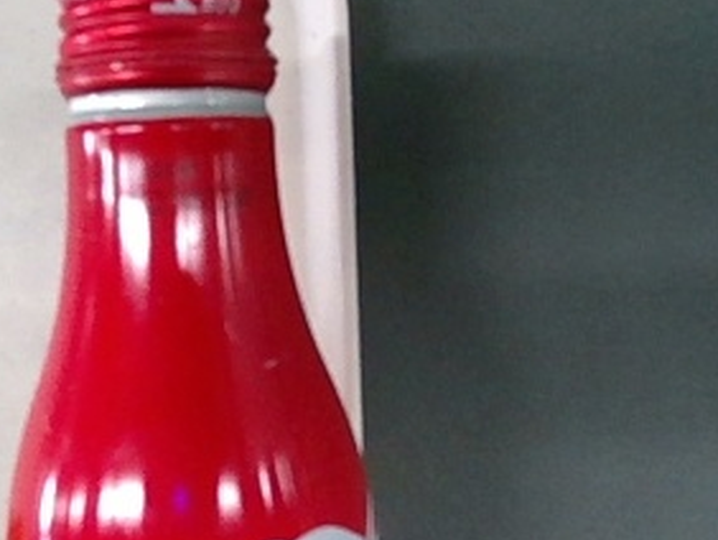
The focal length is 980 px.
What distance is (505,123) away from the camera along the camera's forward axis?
0.188 metres

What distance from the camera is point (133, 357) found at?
0.109m

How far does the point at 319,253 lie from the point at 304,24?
4.2cm

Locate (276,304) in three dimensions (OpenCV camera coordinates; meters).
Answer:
(-0.010, 0.004, 0.116)

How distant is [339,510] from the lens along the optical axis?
11.5cm

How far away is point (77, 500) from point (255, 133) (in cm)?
4.8

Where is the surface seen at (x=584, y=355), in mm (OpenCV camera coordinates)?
(42, 16, 189)

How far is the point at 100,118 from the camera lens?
0.113m

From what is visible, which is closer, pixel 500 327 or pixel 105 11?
pixel 105 11

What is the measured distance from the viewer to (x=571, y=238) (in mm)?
188

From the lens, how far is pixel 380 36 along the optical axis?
0.613ft

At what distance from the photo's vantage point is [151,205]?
11.1 cm

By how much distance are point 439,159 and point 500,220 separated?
0.64 inches

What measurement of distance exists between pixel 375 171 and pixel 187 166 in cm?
7.9

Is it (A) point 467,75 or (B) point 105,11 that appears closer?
(B) point 105,11

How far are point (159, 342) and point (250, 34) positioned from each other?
0.039 metres

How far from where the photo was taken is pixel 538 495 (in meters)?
0.189

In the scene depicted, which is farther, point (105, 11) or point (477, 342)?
point (477, 342)

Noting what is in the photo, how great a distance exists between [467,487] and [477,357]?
0.025 metres

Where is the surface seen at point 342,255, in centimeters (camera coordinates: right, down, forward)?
(-0.3, -0.2, 18.3)

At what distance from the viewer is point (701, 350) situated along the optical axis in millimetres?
189
